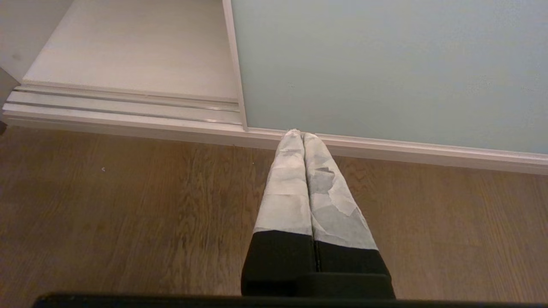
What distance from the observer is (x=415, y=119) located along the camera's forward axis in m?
0.64

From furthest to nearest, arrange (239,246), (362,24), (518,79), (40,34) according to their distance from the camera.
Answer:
(40,34), (239,246), (518,79), (362,24)

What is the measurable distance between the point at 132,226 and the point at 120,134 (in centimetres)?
28.8

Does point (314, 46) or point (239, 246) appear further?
point (239, 246)

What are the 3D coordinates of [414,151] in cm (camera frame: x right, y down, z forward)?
(37.9, -1.1, 75.3)

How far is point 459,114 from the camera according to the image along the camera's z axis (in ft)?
1.99

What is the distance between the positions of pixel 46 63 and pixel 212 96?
530 mm

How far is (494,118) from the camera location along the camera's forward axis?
61.2 centimetres

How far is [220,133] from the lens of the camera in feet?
2.53

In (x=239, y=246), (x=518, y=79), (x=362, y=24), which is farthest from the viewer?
(x=239, y=246)

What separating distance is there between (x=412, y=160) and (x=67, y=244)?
0.96 metres

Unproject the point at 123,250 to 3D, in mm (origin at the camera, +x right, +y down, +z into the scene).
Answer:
(-387, 239, 683)

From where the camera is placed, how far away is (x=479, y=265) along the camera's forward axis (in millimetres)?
708

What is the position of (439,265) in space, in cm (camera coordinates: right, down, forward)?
(42.0, 28.4, 70.3)

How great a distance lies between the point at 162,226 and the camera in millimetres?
712

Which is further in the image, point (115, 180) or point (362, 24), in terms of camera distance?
point (115, 180)

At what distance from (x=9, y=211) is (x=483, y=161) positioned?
1305 millimetres

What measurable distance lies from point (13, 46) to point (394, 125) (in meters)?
1.06

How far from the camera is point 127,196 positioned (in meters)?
0.74

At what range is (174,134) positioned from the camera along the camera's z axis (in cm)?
79.3

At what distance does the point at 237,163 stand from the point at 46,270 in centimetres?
53.2

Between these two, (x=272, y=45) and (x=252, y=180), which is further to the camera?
(x=252, y=180)

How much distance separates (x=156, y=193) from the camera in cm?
75.0
